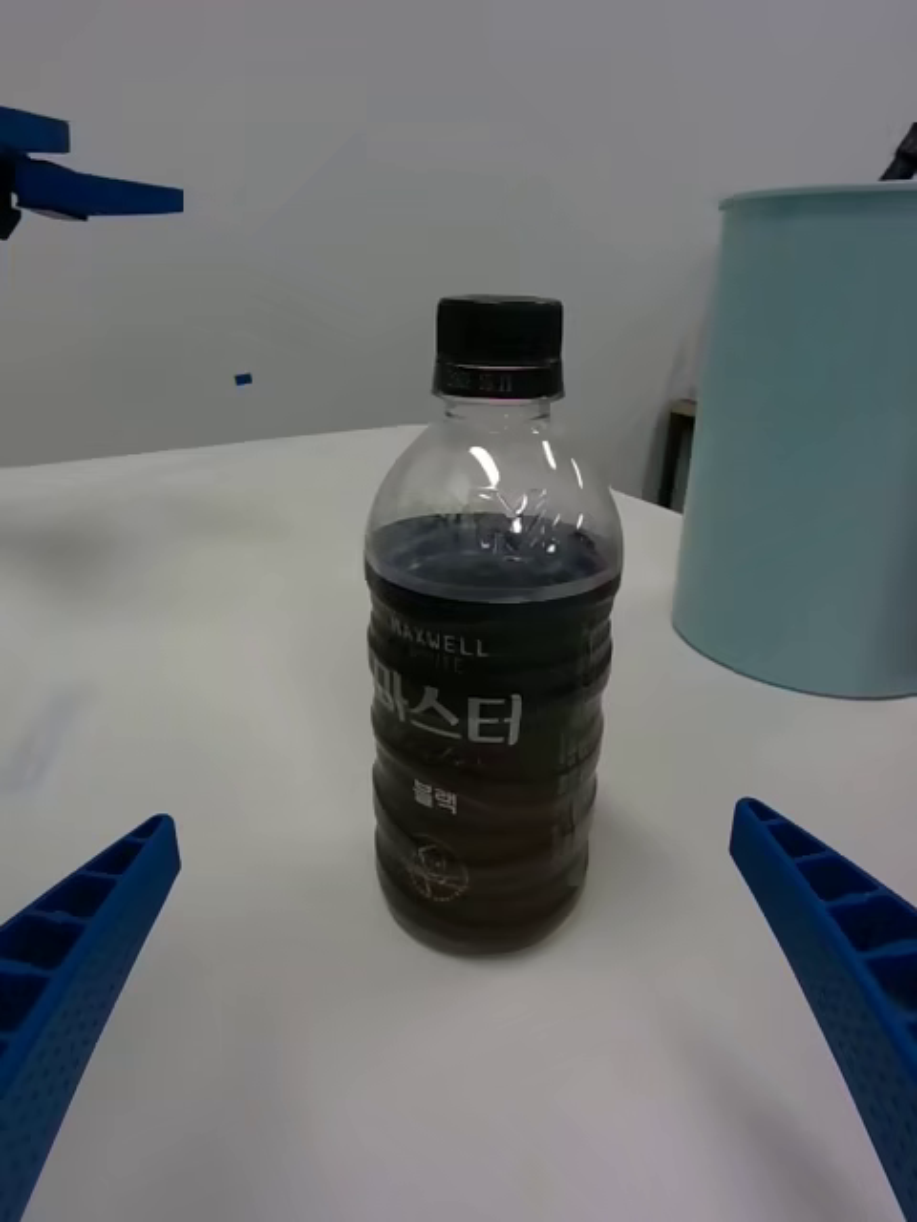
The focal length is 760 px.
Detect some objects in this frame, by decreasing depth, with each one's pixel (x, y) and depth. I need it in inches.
1. light blue bin: [797, 564]; 13.7 in
2. dark coffee bottle: [493, 552]; 6.8 in

